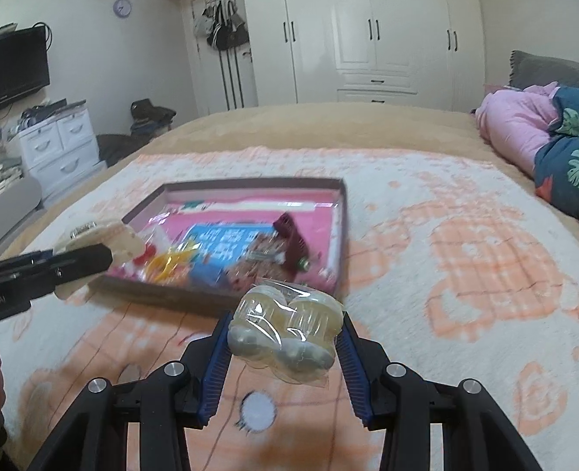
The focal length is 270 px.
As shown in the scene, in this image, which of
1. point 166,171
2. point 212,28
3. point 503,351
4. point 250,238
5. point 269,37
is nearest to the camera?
point 503,351

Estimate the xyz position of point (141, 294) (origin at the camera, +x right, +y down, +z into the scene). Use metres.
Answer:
(-0.148, 0.057, 0.233)

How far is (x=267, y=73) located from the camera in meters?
2.29

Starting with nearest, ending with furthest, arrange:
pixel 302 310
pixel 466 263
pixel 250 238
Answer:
pixel 302 310, pixel 466 263, pixel 250 238

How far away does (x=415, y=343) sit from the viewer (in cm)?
18.0

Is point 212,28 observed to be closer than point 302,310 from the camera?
No

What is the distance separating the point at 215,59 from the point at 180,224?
10.752 ft

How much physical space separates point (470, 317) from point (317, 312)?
0.597 feet

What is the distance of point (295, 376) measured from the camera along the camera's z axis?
8.6 cm

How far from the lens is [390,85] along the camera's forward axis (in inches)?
84.42

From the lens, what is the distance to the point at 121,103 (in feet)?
5.99

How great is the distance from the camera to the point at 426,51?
184.7 cm

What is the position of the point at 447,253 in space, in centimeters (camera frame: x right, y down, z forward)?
(17.8, 1.8, 26.3)

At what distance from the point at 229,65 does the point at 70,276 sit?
3.40 metres

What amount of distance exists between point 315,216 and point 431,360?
236 mm

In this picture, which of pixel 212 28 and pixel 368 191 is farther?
pixel 212 28

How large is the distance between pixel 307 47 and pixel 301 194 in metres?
2.44

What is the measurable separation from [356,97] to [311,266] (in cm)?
255.7

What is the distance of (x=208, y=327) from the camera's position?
0.22 m

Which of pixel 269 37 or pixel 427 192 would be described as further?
pixel 269 37

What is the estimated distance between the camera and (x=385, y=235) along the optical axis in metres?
0.30

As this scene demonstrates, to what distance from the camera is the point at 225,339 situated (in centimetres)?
9.5

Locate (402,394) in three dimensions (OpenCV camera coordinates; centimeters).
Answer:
(3.2, 4.4, 6.0)
